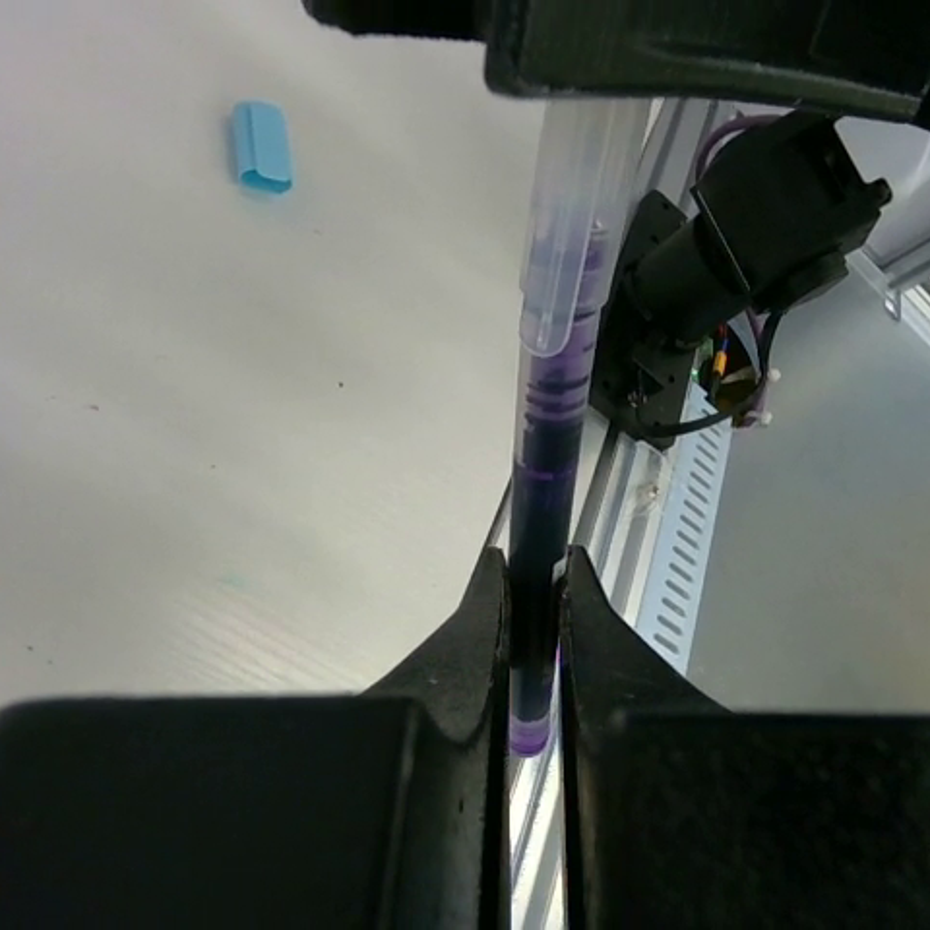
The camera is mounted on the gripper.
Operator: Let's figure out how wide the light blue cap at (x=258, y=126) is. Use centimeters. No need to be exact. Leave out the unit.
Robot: 2
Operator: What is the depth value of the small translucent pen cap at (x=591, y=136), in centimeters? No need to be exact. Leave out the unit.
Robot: 8
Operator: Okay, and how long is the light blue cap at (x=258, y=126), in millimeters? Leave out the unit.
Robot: 42
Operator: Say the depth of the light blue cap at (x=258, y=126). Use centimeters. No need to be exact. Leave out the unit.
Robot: 34
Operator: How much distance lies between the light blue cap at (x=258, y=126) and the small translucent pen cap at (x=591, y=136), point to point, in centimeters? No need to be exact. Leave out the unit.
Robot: 31
